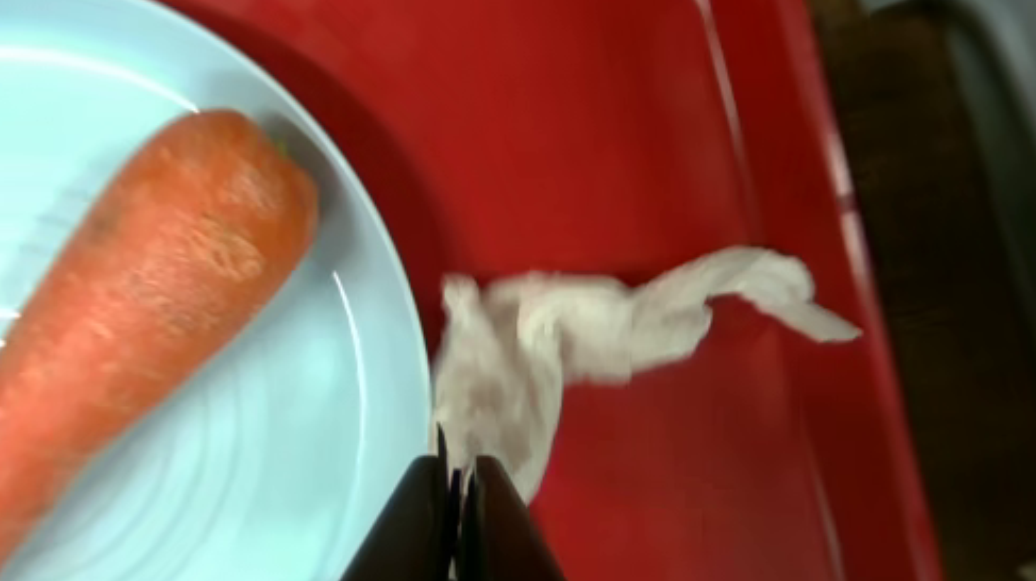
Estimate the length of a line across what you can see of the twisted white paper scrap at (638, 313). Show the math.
True size ≈ 8.5 cm
Opposite edges: (435, 417), (767, 249)
Size in the image = √((767 - 435)² + (417 - 249)²) = 372 px
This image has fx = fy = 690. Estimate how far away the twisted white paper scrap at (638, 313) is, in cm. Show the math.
Distance = focal length × true size / size in the image = 690 × 8.5 / 372 = 15.8 cm
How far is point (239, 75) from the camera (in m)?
0.142
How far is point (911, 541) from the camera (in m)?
0.154
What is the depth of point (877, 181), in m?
0.167
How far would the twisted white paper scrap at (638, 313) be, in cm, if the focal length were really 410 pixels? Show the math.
Distance = focal length × true size / size in the image = 410 × 8.5 / 372 = 9.4 cm
